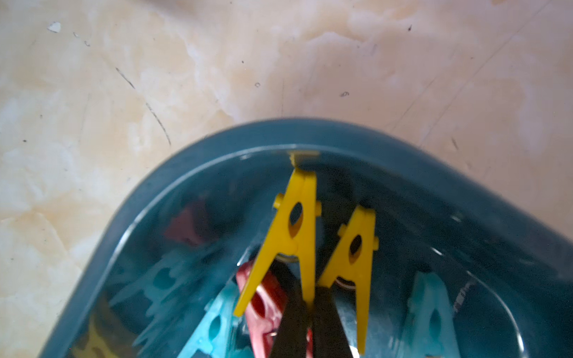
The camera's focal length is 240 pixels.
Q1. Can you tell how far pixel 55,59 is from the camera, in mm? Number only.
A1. 136

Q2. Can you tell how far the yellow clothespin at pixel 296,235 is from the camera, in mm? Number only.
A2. 86

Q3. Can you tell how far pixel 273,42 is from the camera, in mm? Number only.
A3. 112

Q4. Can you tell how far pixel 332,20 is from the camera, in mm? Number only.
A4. 106

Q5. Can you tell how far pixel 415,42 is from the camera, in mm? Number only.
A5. 99

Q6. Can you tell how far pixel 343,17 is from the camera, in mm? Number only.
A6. 105

